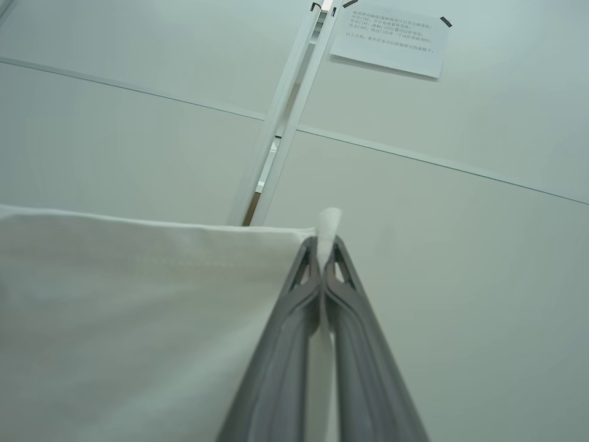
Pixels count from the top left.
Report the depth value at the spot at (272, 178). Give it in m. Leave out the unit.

0.793

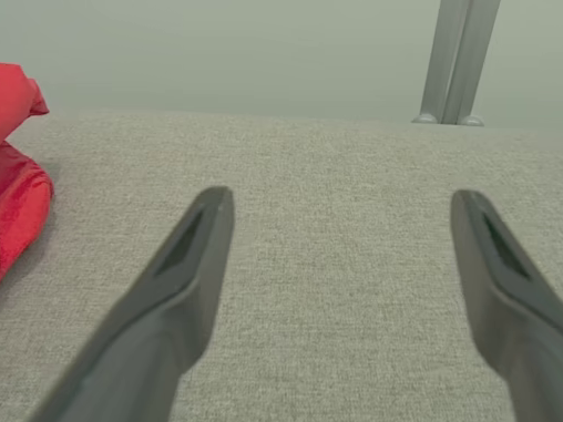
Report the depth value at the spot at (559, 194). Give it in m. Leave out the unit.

0.348

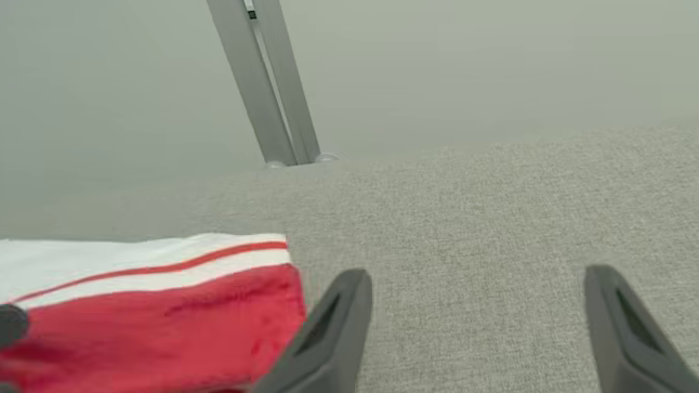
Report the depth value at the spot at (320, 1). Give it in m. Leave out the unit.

0.637

